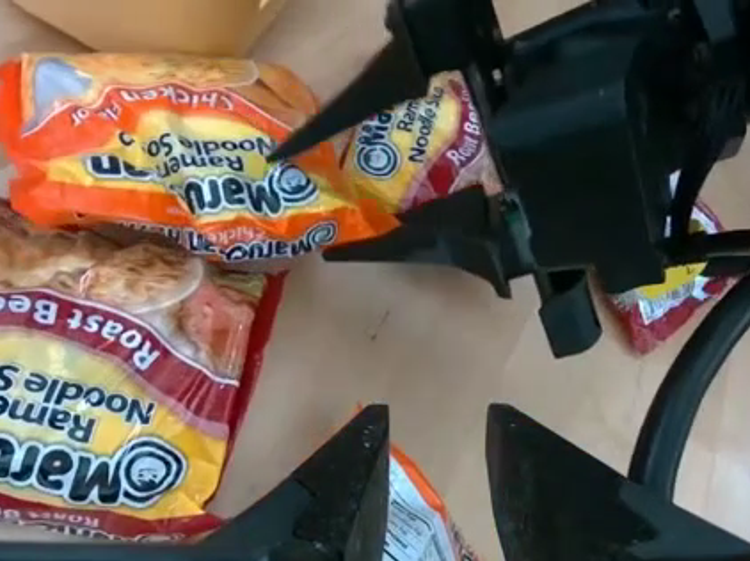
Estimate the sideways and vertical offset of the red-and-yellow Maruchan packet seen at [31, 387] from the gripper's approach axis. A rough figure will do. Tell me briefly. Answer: Move the gripper 12 centimetres left and 2 centimetres down.
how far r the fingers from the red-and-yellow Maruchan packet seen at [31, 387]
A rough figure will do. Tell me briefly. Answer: About 13 centimetres straight-line.
